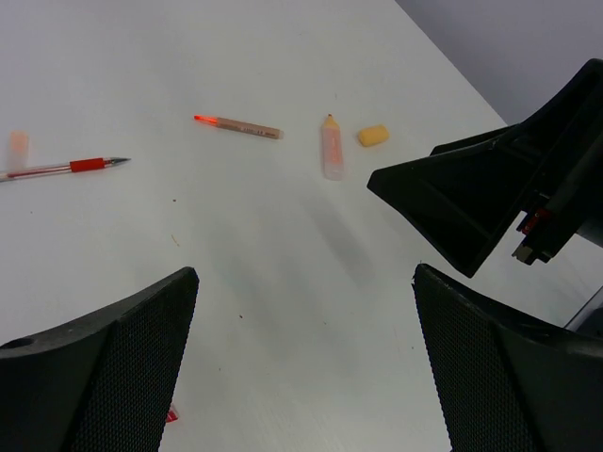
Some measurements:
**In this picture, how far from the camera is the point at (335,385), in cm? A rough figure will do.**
34 centimetres

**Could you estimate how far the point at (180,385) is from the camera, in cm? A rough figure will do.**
30 centimetres

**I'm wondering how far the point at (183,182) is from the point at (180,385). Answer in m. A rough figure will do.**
0.20 metres

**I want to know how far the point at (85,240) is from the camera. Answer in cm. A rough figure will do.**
33 centimetres

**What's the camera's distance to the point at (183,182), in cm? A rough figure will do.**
39 centimetres

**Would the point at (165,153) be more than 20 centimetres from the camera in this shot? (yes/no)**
yes

